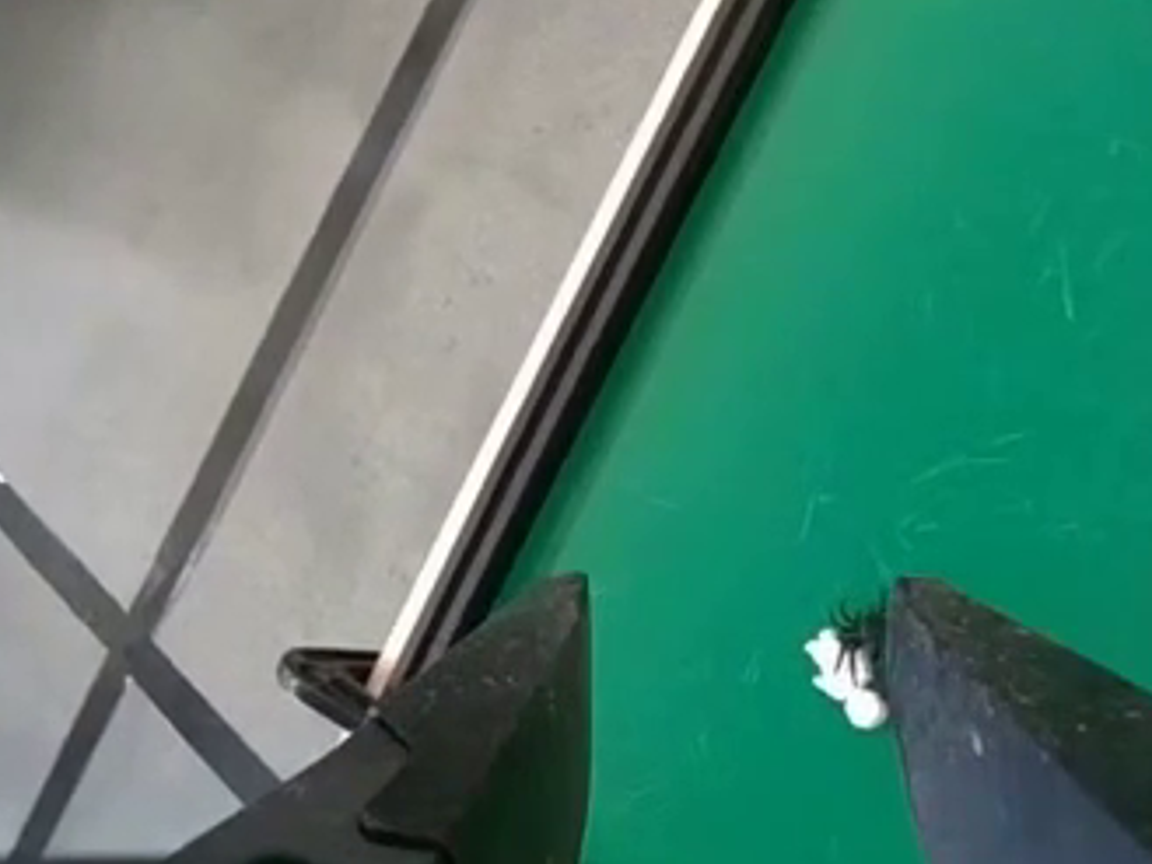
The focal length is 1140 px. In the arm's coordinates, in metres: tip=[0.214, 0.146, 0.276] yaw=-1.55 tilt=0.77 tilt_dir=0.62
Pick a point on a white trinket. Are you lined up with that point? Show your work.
White trinket: at (845, 673)
Going straight down, the gripper lands at: (1121, 697)
Error right in the picture: about -0.085 m
Error up in the picture: about 0.010 m
Picture right, in the arm's axes = (cos(yaw), sin(yaw)) = (cos(-1.55), sin(-1.55)) = (0.021, -1.000)
Picture up, in the arm's axes = (-sin(yaw), cos(yaw)) = (1.000, 0.021)
Move = error right * picture right + error up * picture up = -0.085 * (0.021, -1.000) + 0.010 * (1.000, 0.021) = (0.008, 0.085) m
New position = tip + move = (0.214, 0.146) + (0.008, 0.085) = (0.222, 0.231) m
Distance to move = sqrt(0.008^2 + 0.085^2) = 0.085 m
Lined up (within 0.02 m)? 0.085 >= 0.02, so no
